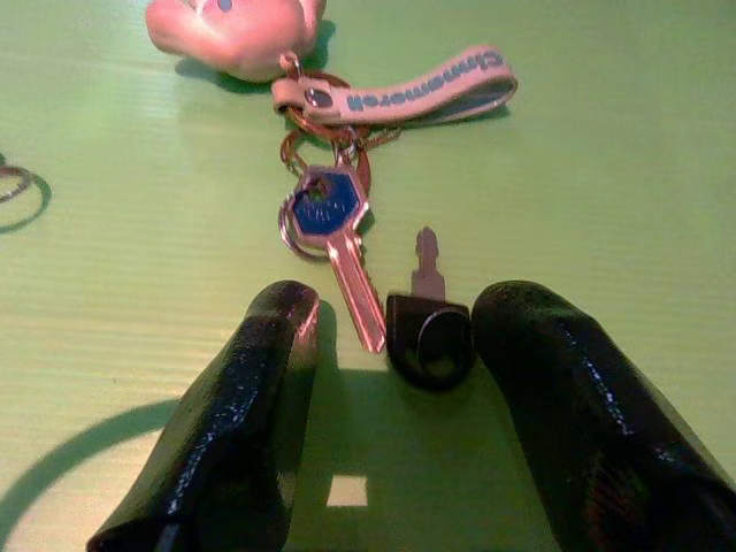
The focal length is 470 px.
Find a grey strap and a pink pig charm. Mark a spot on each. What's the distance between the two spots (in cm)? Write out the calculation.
Grey strap: pixel (426, 91), depth ≈ 13.7 cm
Pink pig charm: pixel (229, 25), depth ≈ 12.8 cm
Difference across the image ≈ 5.7 cm
Depth difference = 13.7 − 12.8 = 0.9 cm
Total distance = √(difference across the image² + depth difference²) = √(5.7² + 0.9²) = 5.8 cm
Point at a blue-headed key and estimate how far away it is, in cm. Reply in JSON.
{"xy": [329, 213], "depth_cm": 12.1}
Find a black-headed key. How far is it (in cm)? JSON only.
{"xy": [428, 336], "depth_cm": 10.4}
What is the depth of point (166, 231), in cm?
12.1
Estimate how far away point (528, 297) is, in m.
0.09
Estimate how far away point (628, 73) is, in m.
0.17
